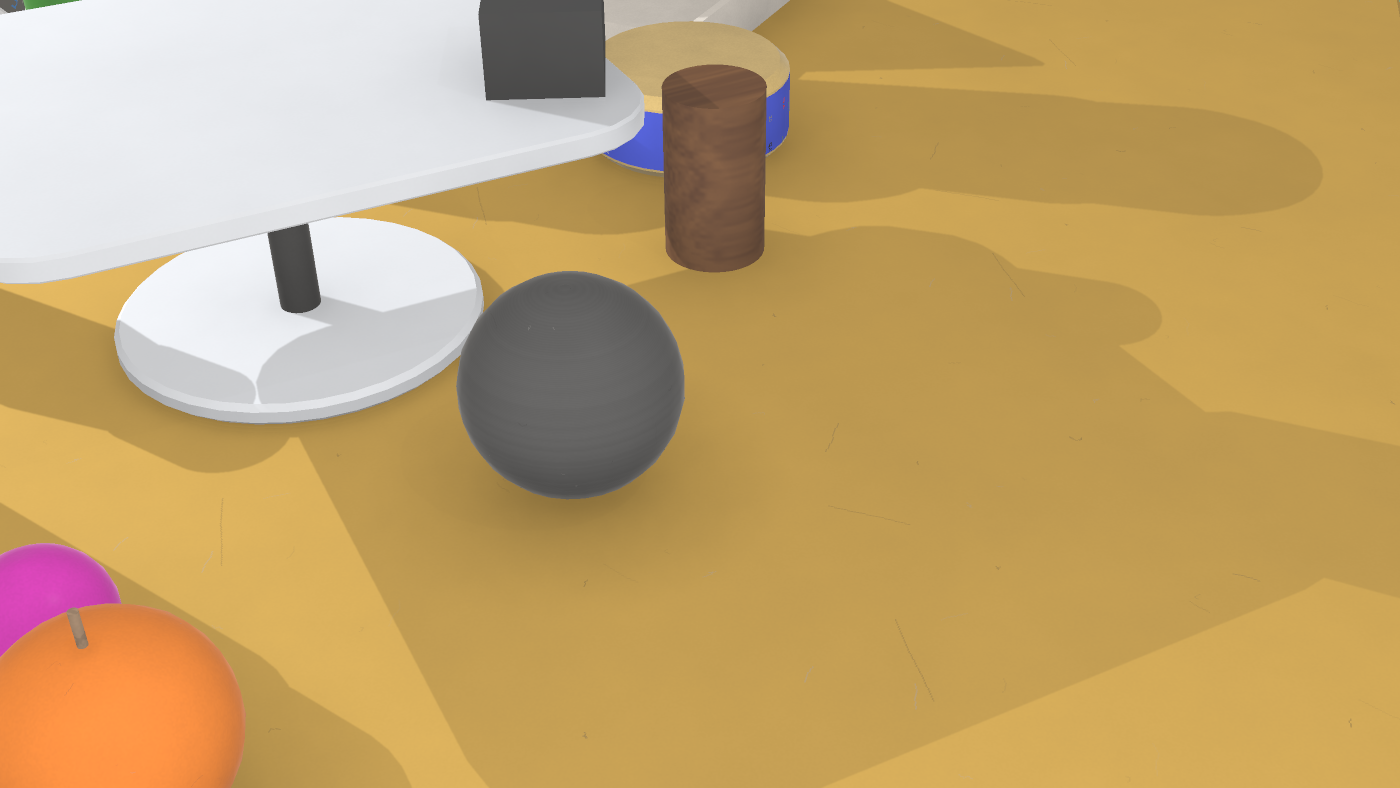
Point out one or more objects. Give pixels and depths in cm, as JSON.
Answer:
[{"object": "block", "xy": [542, 48], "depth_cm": 49.8}, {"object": "cylinder", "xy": [714, 166], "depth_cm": 58.1}]

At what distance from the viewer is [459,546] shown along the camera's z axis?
0.481m

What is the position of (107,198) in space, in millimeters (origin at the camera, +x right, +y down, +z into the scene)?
(-164, -54, 458)

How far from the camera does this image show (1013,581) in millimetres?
466

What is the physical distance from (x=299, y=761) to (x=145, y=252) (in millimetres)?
141

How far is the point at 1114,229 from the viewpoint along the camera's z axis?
24.76 inches

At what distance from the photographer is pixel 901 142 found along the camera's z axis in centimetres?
69.0

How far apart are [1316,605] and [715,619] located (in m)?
0.166

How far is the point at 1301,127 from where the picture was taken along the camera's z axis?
0.698 meters

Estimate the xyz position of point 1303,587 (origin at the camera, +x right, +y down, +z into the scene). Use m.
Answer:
(0.169, 0.054, 0.463)

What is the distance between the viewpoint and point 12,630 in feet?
1.336

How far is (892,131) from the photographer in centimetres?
69.9

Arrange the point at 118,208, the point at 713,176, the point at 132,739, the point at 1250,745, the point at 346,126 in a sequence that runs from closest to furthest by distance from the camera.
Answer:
the point at 132,739 < the point at 1250,745 < the point at 118,208 < the point at 346,126 < the point at 713,176

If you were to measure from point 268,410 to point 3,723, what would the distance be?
0.592 ft

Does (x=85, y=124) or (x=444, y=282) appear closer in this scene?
(x=85, y=124)

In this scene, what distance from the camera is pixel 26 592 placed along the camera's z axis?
410 mm

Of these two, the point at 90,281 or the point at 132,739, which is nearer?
the point at 132,739

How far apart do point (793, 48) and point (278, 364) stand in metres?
0.327
